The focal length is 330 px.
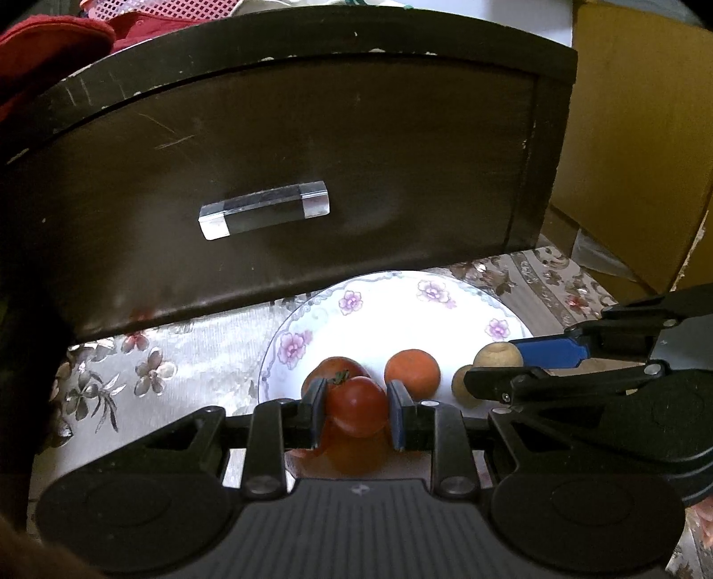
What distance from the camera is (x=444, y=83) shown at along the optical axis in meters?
0.191

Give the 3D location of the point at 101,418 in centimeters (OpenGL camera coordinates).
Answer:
(-20.9, -8.9, -19.8)

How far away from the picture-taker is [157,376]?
22.9cm

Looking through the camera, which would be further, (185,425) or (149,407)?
(149,407)

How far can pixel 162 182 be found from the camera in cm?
18.7

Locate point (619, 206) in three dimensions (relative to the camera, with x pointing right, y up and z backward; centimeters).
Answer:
(59.3, 23.4, -55.8)

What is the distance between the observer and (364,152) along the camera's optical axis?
8.60 inches

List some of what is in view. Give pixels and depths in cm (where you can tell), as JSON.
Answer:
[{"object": "orange", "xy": [412, 371], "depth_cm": 19.6}, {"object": "cardboard box", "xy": [642, 134]}, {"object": "tan round fruit", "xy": [496, 353], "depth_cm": 17.0}, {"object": "small red tomato", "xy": [357, 405], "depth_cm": 13.7}, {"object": "white floral plate", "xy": [428, 307], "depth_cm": 25.4}, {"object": "clear handle", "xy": [264, 216]}]

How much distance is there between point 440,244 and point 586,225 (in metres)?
0.646

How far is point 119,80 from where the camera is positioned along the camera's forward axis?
126mm

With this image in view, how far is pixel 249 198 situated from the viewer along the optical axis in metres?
0.211

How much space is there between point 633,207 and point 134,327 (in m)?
0.883

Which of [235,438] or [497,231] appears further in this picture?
[497,231]

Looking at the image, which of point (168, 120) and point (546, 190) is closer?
point (168, 120)

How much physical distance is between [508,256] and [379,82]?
21.1 cm

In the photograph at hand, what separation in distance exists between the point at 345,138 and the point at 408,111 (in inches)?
1.95

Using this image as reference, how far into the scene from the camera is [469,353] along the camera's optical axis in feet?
0.755

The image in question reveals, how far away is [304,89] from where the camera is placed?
0.176m
